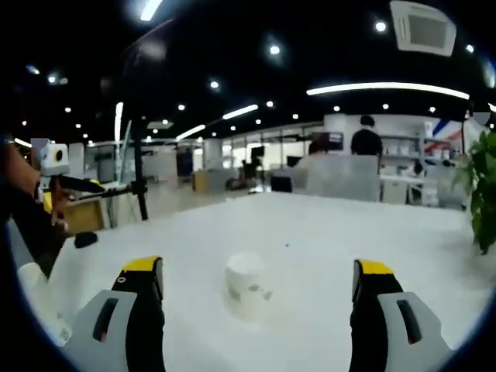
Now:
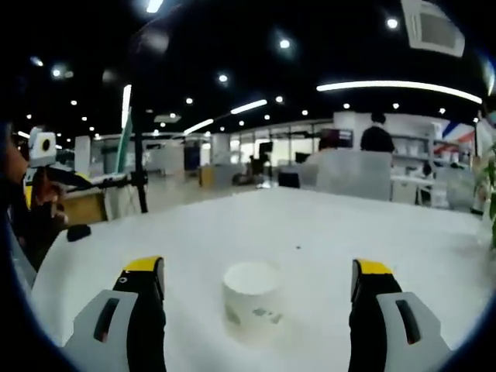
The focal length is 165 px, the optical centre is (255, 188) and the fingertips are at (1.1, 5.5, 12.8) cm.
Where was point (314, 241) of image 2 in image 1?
[304, 241]
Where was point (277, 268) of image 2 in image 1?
[271, 266]
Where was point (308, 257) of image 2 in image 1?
[299, 255]
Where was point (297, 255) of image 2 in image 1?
[290, 253]
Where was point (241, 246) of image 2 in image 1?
[238, 247]
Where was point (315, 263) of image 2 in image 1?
[305, 260]
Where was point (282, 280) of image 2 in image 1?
[276, 275]
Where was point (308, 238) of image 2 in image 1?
[299, 238]
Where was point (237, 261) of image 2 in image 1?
[233, 260]
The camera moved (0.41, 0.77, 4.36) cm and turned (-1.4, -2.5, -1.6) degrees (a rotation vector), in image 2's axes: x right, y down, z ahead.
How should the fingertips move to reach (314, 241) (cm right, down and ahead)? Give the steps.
In image 1: (304, 241)
Lens distortion: small
With the camera's turn undone = (304, 241) rotated by (1.4, 2.5, 1.6) degrees = (310, 239)
Parallax in x = 310 - 314 = -4 px, too small to triangulate
Depth by eye ≈ 34.3 cm
Right of the camera ≈ 13.2 cm
Down from the camera ≈ 12.0 cm
From the fingertips = (right, down, depth) - fingertips = (13.2, 12.0, 34.3) - (1.1, 5.5, 12.8) = (12.1, 6.5, 21.5) cm
Between the fingers? no
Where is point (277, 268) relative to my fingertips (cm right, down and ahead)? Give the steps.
In image 1: (271, 266)
Lens distortion: small
With the camera's turn undone = (271, 266) rotated by (1.4, 2.5, 1.6) degrees = (276, 262)
Parallax in y = 262 - 268 = -6 px, too small to triangulate
Depth by eye ≈ 25.3 cm
Right of the camera ≈ 3.7 cm
Down from the camera ≈ 13.6 cm
From the fingertips = (right, down, depth) - fingertips = (3.7, 13.6, 25.3) - (1.1, 5.5, 12.8) = (2.6, 8.1, 12.5) cm
Between the fingers? no
